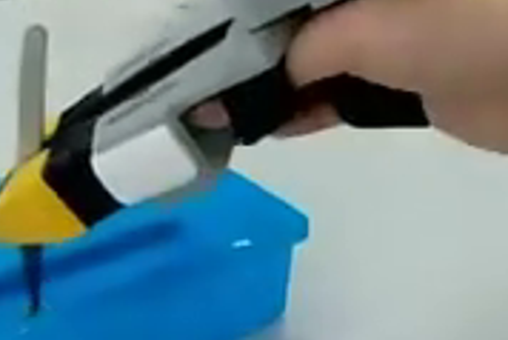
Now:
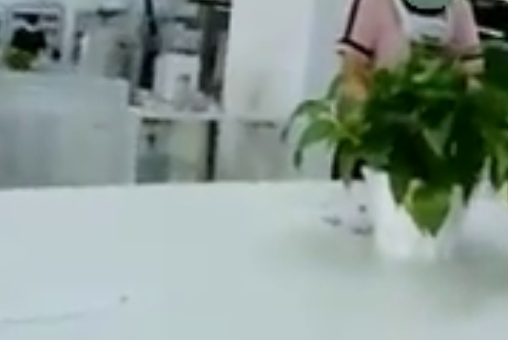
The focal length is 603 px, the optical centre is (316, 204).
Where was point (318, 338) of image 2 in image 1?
hidden
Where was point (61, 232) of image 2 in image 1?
out of view
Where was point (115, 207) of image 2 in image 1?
out of view
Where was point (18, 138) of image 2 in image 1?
out of view
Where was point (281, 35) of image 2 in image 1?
out of view
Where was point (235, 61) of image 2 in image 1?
out of view
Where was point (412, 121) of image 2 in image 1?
out of view
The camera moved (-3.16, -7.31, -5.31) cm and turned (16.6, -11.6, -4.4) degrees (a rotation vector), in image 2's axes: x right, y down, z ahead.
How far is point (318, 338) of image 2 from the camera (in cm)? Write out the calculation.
Match in image 1: hidden, so can't triangulate
Depth ≈ 60.7 cm
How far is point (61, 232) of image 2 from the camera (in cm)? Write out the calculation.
Match in image 1: out of view, so can't triangulate
Depth ≈ 83.3 cm
